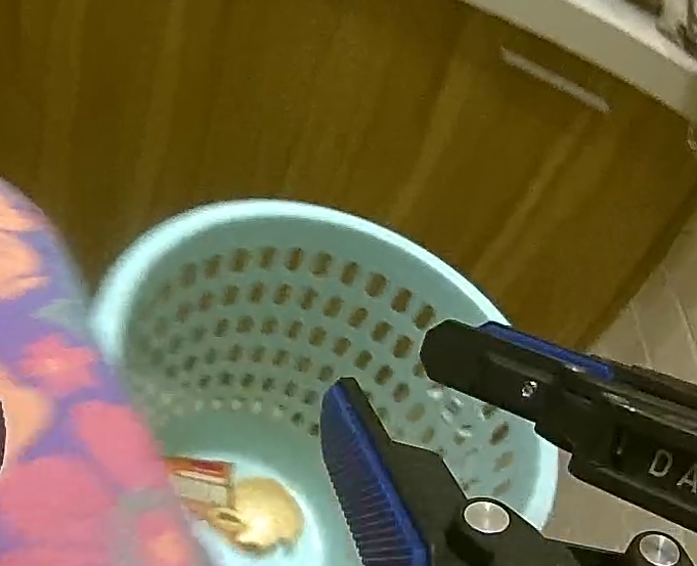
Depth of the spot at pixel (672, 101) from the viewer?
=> The spot at pixel (672, 101) sits about 628 mm away.
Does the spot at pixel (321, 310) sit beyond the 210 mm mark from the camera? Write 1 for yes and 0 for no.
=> 1
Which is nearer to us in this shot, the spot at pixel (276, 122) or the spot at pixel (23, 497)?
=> That's the spot at pixel (23, 497).
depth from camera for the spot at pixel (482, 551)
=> About 78 mm from the camera.
